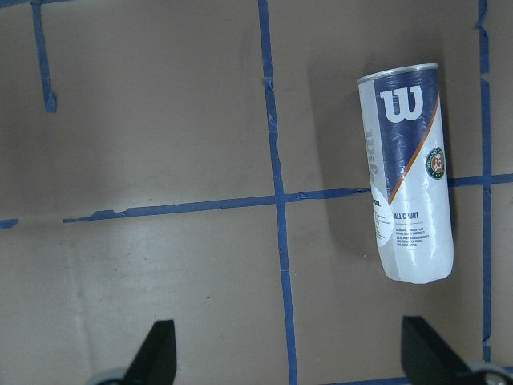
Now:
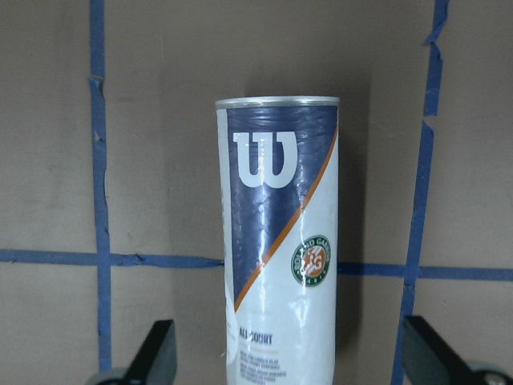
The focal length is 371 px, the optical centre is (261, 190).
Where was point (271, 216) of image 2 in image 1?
[410, 137]
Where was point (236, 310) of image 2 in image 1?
[390, 203]
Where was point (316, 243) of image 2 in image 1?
[437, 152]
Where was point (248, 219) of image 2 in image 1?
[395, 142]
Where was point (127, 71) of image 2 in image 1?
[287, 71]
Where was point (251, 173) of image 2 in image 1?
[395, 114]
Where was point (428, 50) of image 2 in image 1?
[477, 31]
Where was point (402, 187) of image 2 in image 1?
[473, 122]
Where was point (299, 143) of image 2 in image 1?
[422, 91]
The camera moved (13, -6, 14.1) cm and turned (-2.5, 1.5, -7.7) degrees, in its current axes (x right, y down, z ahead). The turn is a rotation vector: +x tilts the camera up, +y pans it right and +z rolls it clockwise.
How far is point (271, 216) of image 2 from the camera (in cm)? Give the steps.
Match in image 1: (410, 137)
Lens distortion: small
With the camera's turn undone = (410, 137) rotated by (2.5, -1.5, 7.7) degrees = (407, 141)
Shift in x = 407 − 271 = 136 px
Pixels from centre = 407 − 261 = 146 px
Depth = (focal length × move right − pixels from centre × move ahead) / shift = (371 × 13 − 146 × 14.1) / 136 = (4823 − 2058.6) / 136 = 2764.4 / 136 = 20.3 cm
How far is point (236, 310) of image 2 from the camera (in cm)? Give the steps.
Match in image 1: (390, 203)
Lens distortion: small
With the camera's turn undone = (390, 203) rotated by (2.5, -1.5, 7.7) degrees = (377, 203)
Shift in x = 377 − 236 = 141 px
Pixels from centre = 377 − 261 = 116 px
Depth = (focal length × move right − pixels from centre × move ahead) / shift = (371 × 13 − 116 × 14.1) / 141 = (4823 − 1635.6) / 141 = 3187.4 / 141 = 22.6 cm
